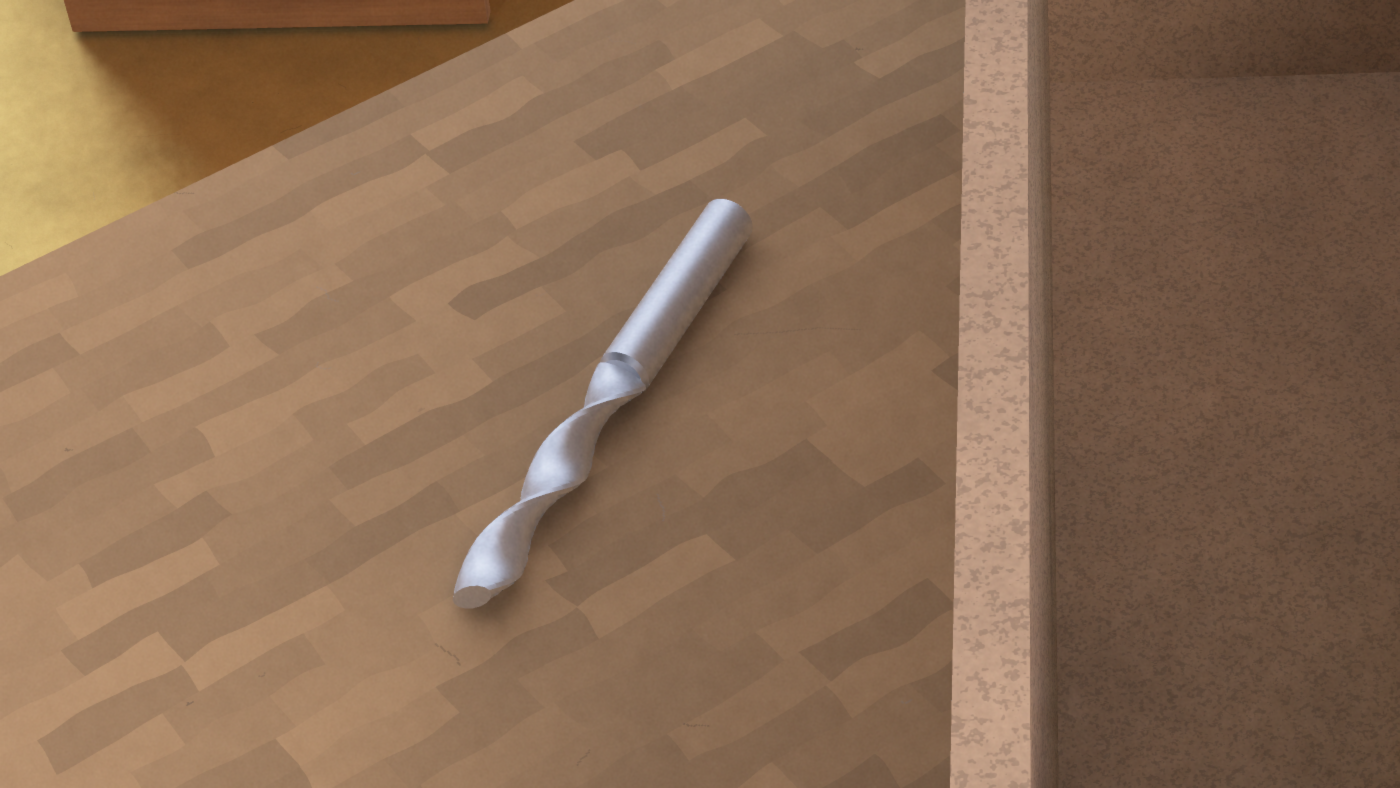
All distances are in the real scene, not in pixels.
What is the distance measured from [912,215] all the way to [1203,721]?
0.500 feet

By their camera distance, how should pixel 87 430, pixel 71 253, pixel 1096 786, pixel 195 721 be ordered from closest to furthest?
1. pixel 1096 786
2. pixel 195 721
3. pixel 87 430
4. pixel 71 253

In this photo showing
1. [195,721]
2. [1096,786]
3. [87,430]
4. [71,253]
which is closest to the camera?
[1096,786]

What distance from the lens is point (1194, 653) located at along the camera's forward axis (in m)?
0.562

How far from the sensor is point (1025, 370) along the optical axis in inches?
11.91

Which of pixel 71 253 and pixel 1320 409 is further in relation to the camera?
pixel 71 253

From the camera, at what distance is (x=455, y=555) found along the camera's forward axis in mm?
602

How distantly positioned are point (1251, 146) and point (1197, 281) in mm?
44

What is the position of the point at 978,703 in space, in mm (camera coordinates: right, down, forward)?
(24, 27, 273)

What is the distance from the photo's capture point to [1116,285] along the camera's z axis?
63.6 cm

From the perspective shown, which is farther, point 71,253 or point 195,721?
point 71,253

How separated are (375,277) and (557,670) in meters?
0.122

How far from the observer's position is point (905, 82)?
0.696 meters

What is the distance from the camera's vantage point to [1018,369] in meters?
0.303

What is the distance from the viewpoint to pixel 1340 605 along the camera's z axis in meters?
0.567

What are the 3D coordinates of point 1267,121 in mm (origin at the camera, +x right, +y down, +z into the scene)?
(120, -58, 669)

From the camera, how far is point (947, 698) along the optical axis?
1.851 feet

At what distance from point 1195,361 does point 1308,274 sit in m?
0.034

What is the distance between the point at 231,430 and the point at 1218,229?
0.204m

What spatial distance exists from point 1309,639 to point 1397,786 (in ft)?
0.118

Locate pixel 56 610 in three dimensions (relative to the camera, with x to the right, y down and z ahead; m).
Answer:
(-0.122, 0.041, 0.602)

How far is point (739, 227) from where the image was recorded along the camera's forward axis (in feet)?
2.140
